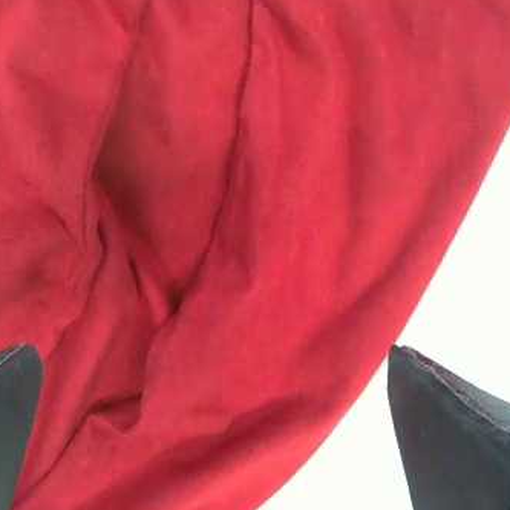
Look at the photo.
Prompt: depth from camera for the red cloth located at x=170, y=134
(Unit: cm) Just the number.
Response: 22.3

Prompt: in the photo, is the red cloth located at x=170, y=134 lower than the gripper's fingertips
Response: no

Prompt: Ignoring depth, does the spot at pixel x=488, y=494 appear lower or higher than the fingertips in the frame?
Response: lower

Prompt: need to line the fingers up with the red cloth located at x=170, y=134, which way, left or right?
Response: left

